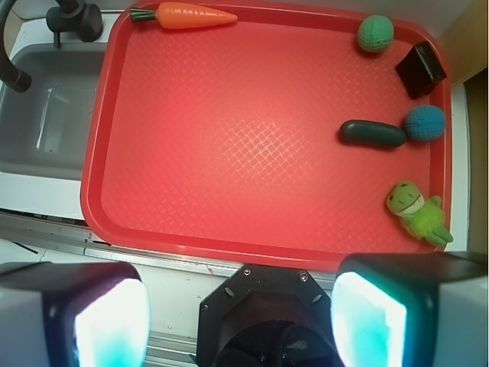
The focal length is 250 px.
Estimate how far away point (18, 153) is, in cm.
31.0
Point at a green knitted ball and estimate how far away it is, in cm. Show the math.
Pixel: (375, 34)
Opposite edges: (375, 15), (375, 53)
Apparent size = 53 - 15 = 38 px
Actual size ≈ 4.1 cm
Distance from the camera = focal length × actual size / apparent size = 250 × 4.1 / 38 = 27.0 cm
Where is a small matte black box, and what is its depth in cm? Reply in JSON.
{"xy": [421, 70], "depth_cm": 25.9}
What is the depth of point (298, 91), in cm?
29.9
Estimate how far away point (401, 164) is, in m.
0.287
